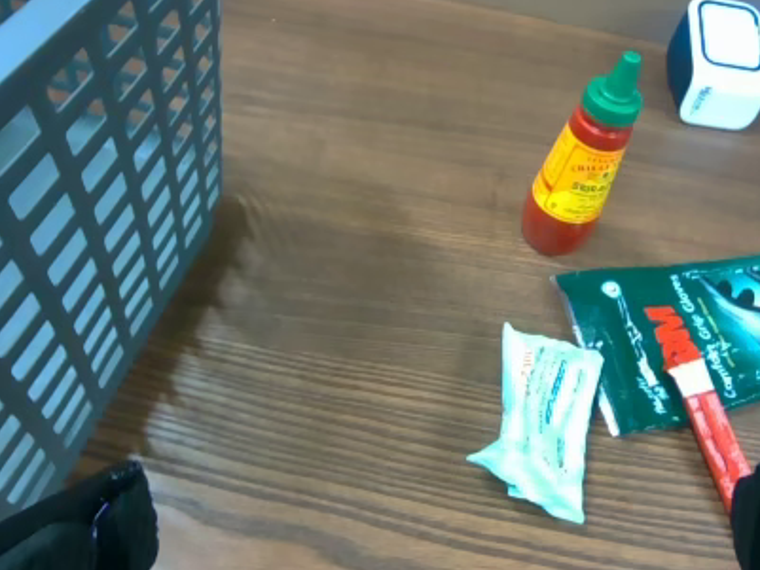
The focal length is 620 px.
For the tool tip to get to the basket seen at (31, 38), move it 13.0 cm to the left, 5.5 cm up and 13.0 cm forward.
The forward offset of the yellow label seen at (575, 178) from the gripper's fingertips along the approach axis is 37.7 cm.
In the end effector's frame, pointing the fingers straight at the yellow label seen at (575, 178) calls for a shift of 9.1 cm to the right and 6.6 cm down.
